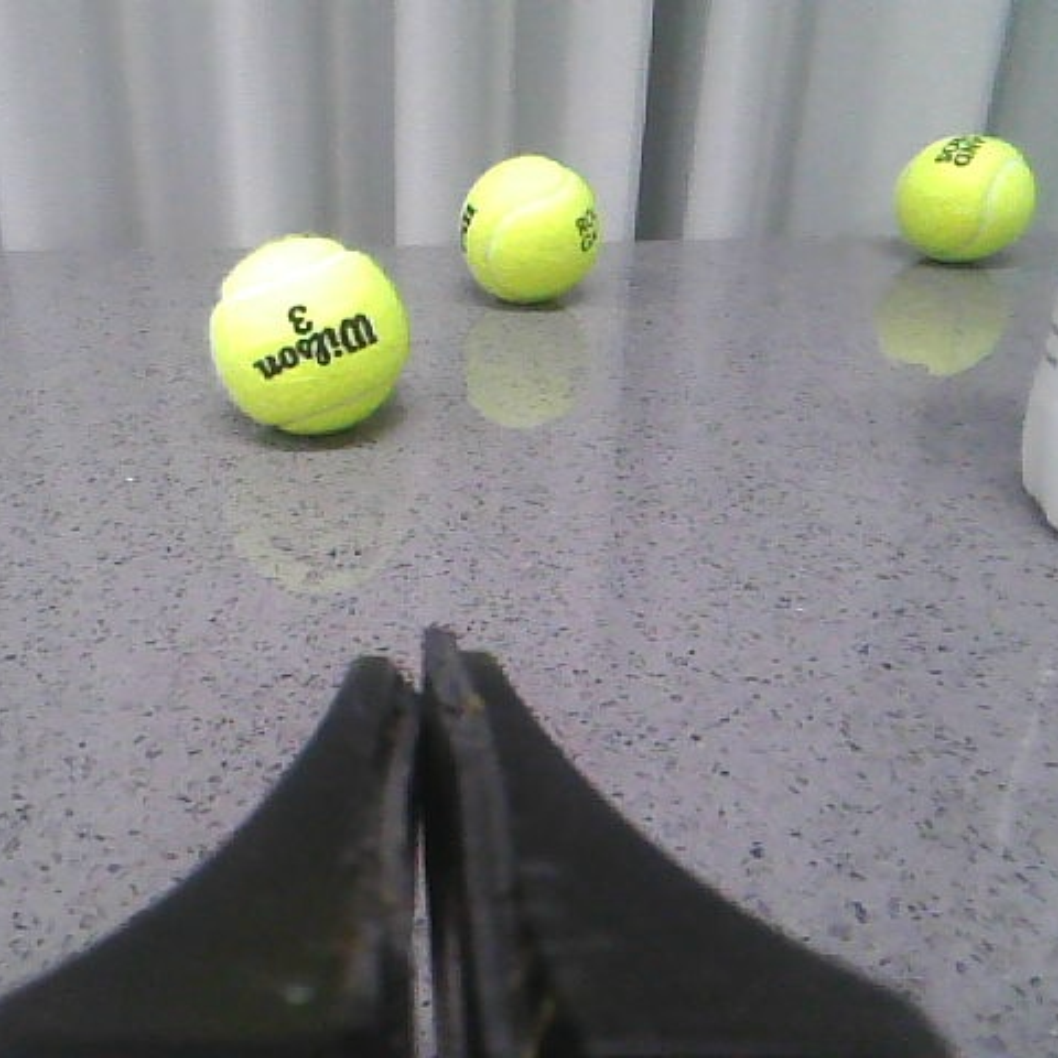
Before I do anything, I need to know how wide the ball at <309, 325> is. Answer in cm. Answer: 6.5
